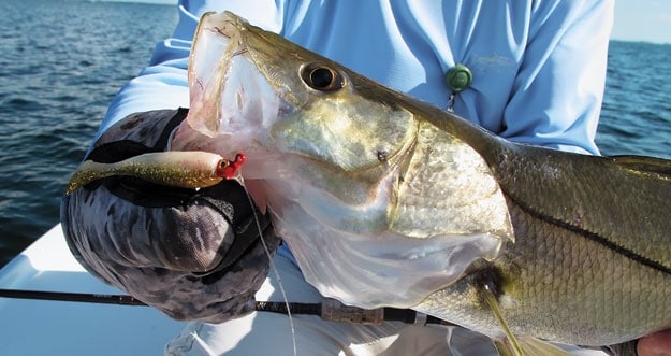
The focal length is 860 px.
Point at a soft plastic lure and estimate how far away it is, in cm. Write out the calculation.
Location: (162, 170)
Opposite edges: (72, 174), (246, 159)
Size in the image = √((246 - 72)² + (174 - 159)²) = 175 px
Physical size ≈ 9.3 cm
Distance = focal length × physical size / size in the image = 860 × 9.3 / 175 = 45.7 cm
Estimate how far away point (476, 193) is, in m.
0.537
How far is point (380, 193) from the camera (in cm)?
50.7
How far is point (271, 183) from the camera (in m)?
0.500
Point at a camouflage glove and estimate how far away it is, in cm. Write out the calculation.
Location: (168, 232)
Opposite edges: (88, 157), (253, 299)
Size in the image = √((253 - 88)² + (299 - 157)²) = 218 px
Physical size ≈ 12.7 cm
Distance = focal length × physical size / size in the image = 860 × 12.7 / 218 = 50.1 cm
